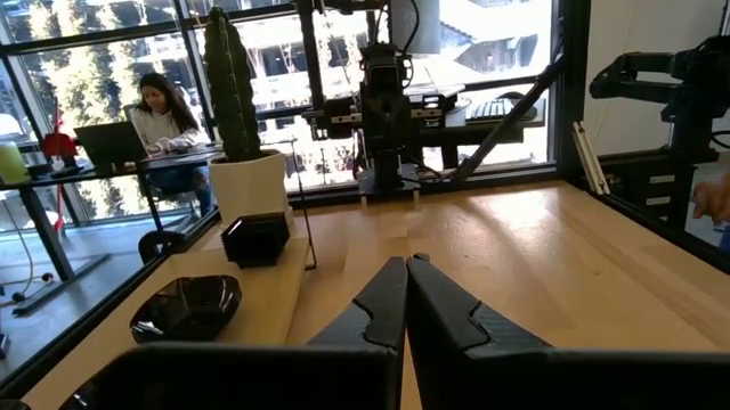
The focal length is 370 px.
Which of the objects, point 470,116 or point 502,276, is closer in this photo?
point 502,276

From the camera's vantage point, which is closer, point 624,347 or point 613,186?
point 624,347

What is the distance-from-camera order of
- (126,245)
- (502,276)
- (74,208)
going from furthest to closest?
(74,208)
(126,245)
(502,276)

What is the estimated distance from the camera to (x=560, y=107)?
70.3cm

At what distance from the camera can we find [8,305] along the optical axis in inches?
89.23

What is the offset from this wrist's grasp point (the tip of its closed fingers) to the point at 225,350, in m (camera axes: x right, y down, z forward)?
(-0.024, -0.005, -0.074)

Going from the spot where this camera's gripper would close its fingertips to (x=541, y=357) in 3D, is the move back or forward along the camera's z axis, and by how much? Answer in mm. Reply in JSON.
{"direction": "back", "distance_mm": 74}

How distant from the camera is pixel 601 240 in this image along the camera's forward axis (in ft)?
1.616

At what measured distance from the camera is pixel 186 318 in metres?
0.329

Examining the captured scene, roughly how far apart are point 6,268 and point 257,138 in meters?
3.285

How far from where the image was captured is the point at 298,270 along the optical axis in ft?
1.416

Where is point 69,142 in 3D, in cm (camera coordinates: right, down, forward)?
(-227.2, -50.0, 276.9)

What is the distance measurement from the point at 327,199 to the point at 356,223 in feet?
0.430

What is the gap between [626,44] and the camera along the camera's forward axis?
83.21 inches

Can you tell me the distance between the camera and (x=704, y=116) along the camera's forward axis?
68.9 centimetres

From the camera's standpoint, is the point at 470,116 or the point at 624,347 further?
the point at 470,116

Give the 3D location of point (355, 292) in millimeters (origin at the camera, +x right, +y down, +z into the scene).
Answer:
(-16, 103, 455)

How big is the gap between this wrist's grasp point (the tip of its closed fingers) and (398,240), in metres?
0.471

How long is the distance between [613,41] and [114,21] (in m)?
3.689

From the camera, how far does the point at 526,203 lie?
0.657m

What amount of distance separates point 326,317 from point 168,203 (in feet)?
10.024

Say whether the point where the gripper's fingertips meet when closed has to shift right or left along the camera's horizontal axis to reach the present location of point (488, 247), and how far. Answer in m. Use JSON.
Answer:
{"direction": "right", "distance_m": 0.159}

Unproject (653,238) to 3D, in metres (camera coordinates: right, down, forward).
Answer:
(0.374, 0.039, 0.480)

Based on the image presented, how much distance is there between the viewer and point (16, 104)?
10.323 feet

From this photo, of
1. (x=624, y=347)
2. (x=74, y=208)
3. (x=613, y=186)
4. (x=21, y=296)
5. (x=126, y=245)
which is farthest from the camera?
(x=74, y=208)

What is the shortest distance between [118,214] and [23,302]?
3.858 ft

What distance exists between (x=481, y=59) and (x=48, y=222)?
349.9cm
